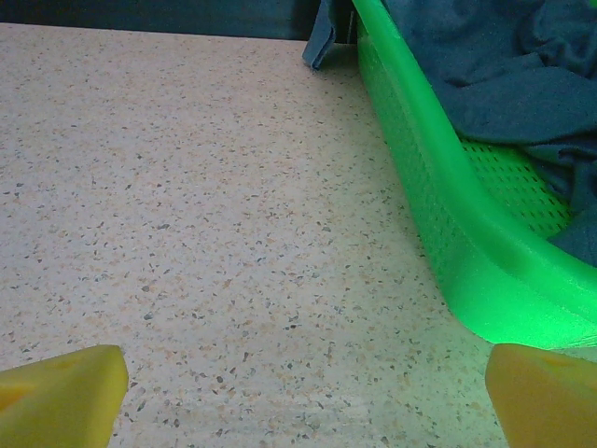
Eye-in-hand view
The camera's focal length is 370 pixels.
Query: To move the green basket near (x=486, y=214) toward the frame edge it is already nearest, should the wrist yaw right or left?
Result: left
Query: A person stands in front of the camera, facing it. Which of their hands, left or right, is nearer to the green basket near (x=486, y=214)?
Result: left
